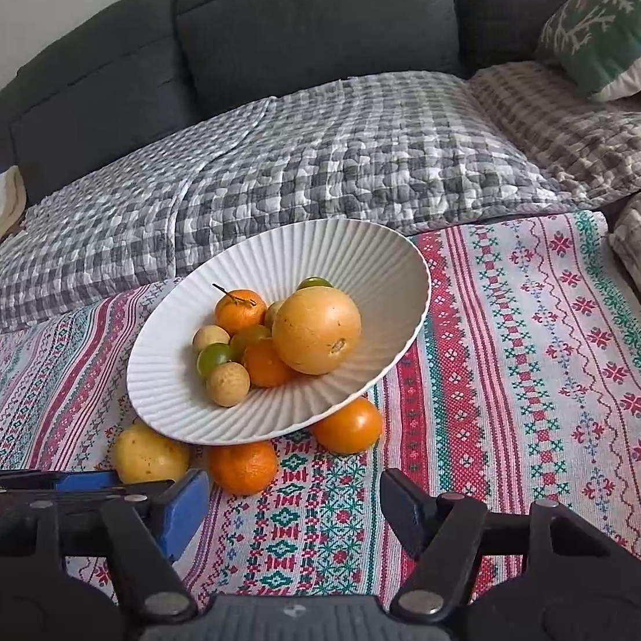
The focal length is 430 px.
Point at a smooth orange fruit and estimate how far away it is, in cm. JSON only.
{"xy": [347, 425], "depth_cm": 22.1}
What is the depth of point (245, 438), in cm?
20.7
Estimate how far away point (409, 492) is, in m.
0.100
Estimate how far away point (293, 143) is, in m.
0.432
